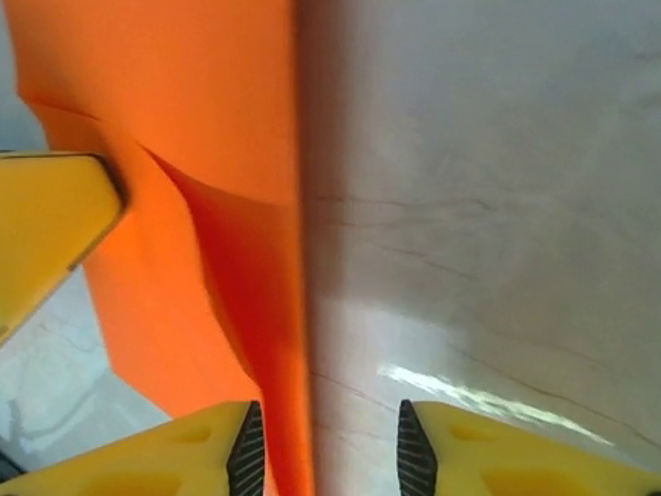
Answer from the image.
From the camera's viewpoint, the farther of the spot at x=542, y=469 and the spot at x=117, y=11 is the spot at x=117, y=11.
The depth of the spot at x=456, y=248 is 8.7 cm.
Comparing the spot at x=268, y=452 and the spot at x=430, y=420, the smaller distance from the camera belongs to the spot at x=430, y=420.
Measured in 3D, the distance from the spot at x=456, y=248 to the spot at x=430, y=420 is 2.4 cm.
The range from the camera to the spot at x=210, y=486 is 6.7 cm.
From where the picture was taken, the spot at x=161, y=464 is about 7.1 cm away.
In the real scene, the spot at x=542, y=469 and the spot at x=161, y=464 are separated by 4.4 cm, point to point.
